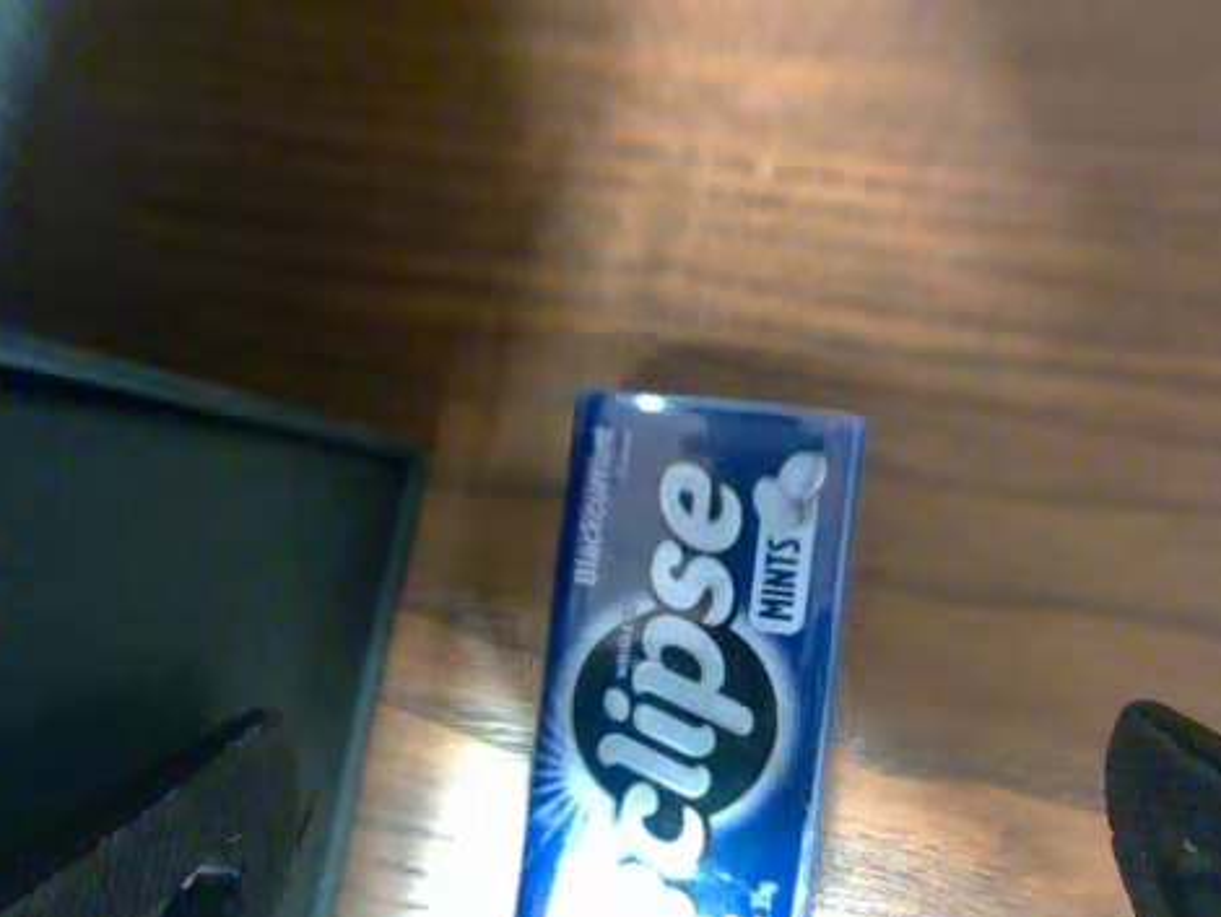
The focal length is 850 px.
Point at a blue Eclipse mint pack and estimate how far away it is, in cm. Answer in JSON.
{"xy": [713, 492], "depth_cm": 10.8}
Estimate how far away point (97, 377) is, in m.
0.074
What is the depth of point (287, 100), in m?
0.144
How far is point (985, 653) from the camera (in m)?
0.126
